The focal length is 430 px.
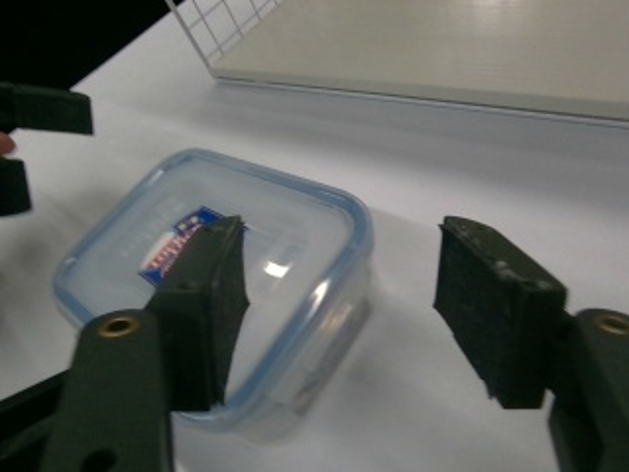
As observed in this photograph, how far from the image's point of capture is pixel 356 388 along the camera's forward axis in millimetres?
162

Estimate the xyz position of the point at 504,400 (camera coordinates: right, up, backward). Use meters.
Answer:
(0.036, -0.031, -0.081)

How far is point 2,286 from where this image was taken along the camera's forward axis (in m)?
0.295

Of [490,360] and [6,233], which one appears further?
[6,233]

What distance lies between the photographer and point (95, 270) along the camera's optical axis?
17.5 centimetres

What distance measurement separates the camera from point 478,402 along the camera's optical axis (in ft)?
0.472

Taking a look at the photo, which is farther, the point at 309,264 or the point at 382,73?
the point at 382,73

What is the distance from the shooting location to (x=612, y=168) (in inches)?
7.12

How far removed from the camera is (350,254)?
0.441 ft

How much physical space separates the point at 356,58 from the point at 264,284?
0.203 m

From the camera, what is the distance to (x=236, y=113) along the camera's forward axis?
32.8 cm

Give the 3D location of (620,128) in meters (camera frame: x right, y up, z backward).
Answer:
(0.139, 0.049, -0.192)

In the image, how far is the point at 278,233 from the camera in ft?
0.494

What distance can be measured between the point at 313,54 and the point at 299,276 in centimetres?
22.6

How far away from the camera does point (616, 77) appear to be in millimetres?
194

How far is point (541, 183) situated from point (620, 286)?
5.7 centimetres

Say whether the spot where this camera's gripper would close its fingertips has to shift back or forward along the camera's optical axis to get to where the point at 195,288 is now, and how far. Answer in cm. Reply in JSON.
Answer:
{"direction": "back", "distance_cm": 3.9}

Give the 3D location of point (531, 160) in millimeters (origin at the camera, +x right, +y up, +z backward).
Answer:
(102, 36, -199)

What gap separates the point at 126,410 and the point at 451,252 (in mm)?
75

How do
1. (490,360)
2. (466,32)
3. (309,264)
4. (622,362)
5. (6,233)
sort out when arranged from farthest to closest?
(6,233), (466,32), (309,264), (490,360), (622,362)

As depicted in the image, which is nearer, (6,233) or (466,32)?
(466,32)

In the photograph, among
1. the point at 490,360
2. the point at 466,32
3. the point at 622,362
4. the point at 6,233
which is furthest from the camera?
the point at 6,233

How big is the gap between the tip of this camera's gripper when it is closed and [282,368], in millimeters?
39

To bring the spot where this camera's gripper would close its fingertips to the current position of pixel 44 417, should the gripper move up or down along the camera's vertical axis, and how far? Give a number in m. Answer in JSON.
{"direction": "down", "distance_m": 0.021}

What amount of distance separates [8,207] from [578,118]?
256 mm

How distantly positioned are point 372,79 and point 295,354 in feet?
0.640

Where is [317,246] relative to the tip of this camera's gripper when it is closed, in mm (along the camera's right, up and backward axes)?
(-9, 3, -28)
